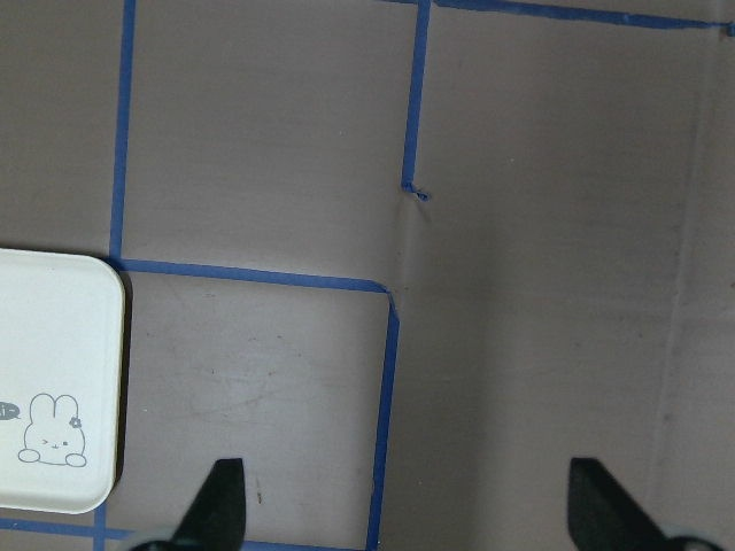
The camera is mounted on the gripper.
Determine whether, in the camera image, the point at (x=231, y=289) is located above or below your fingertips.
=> above
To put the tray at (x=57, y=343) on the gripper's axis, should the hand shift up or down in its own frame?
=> down
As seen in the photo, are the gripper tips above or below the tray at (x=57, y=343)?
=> below
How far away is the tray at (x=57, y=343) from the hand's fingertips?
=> 0.407 metres
